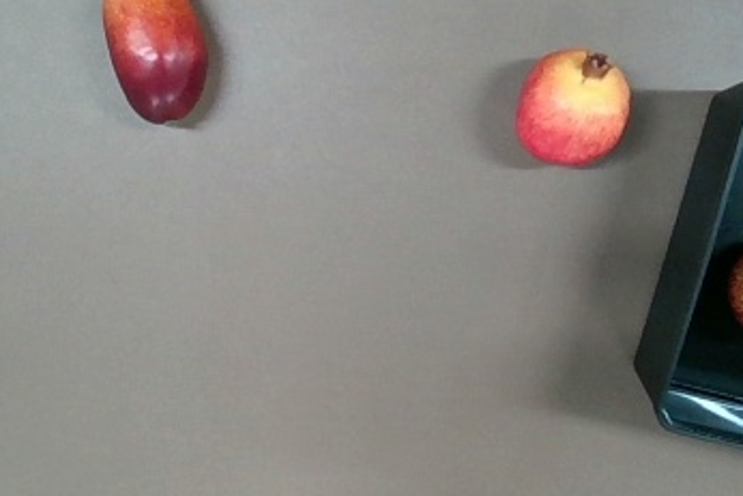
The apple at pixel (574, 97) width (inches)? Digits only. 2.8
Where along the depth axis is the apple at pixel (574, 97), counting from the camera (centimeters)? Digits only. 54.4
